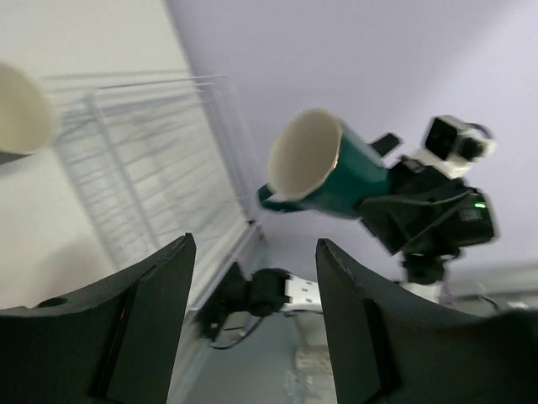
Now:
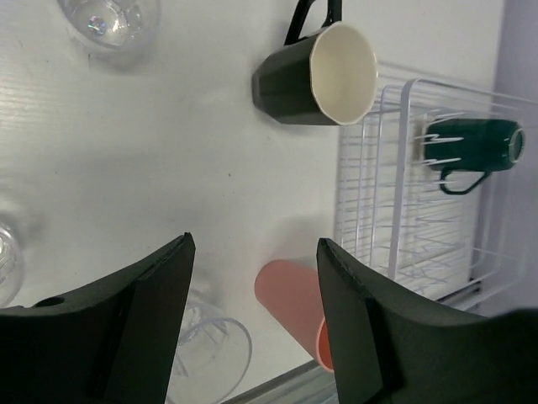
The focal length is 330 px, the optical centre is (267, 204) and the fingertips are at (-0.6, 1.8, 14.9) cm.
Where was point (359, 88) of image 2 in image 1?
[30, 112]
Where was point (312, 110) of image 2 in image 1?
out of view
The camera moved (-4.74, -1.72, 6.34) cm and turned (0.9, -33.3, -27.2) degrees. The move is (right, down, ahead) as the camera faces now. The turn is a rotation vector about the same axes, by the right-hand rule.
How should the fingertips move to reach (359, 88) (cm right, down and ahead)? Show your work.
In image 1: (30, 112)
Lens distortion: small
Corrected for the turn = (30, 112) rotated by (-0.9, 33.3, 27.2) degrees = (301, 90)
Parallax in x = 301 - 359 = -58 px
Pixels from centre = 301 - 267 = 34 px
Depth = (focal length * move right - pixels from centre * move ahead) / parallax = (330 * (-4.74) - 34 * 6.34) / (-58) = (-1564.2 - 215.56) / (-58) = -1779.76 / (-58) = 30.7 cm
Right of the camera = (x - centre x) * depth / focal length = (359 - 267) * 30.7 / 330 = 8.6 cm
Down from the camera = (y - centre y) * depth / focal length = (88 - 204) * 30.7 / 330 = -10.8 cm
Offset = (right, down, depth) - fingertips = (8.6, -10.8, 30.7) - (-0.6, 1.8, 14.9) = (9.2, -12.6, 15.8) cm
Between the fingers? no
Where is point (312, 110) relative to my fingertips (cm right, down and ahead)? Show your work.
In image 1: out of view, so can't triangulate
Depth: about 27.8 cm
Right of the camera = (x - centre x) * depth / focal length = (312 - 267) * 27.8 / 330 = 3.8 cm
Down from the camera = (y - centre y) * depth / focal length = (110 - 204) * 27.8 / 330 = -7.9 cm
Offset = (right, down, depth) - fingertips = (3.8, -7.9, 27.8) - (-0.6, 1.8, 14.9) = (4.4, -9.7, 12.9) cm
Between the fingers? no
